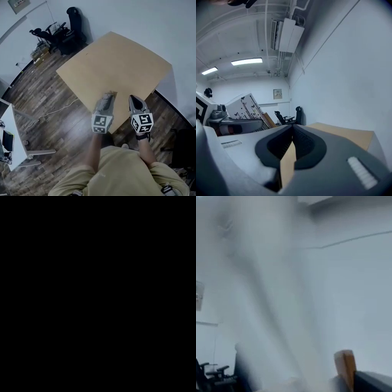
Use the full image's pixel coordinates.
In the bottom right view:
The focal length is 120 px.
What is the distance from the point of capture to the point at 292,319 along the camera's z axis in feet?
4.015

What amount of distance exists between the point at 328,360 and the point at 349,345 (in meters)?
0.228

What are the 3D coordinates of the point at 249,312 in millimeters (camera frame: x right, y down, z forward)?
(-643, 252, 1762)

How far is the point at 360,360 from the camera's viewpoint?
0.677 m

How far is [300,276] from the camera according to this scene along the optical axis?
1328 mm

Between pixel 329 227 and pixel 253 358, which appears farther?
pixel 253 358

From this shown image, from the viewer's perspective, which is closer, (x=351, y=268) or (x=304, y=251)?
(x=351, y=268)

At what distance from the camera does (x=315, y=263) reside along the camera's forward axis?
1.249 metres

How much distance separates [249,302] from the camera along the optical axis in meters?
1.839

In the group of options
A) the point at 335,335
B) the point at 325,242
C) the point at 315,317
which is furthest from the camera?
the point at 325,242

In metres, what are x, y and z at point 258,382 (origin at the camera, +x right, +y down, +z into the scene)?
(-0.563, 1.102, 1.348)

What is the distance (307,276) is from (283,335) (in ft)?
2.254

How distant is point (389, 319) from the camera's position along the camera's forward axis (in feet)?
2.069

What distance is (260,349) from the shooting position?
4.706ft

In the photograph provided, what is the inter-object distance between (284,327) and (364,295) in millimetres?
883

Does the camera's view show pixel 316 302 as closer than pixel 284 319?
Yes

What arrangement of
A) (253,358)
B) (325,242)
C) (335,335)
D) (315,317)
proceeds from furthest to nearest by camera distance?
(253,358) → (325,242) → (315,317) → (335,335)

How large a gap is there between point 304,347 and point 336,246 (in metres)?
1.064

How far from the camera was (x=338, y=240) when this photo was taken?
116.2 centimetres

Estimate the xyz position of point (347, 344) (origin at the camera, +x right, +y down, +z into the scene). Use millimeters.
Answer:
(398, 398, 786)

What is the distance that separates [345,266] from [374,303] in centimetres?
44.9

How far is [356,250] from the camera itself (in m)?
0.990

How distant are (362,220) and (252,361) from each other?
219.3cm
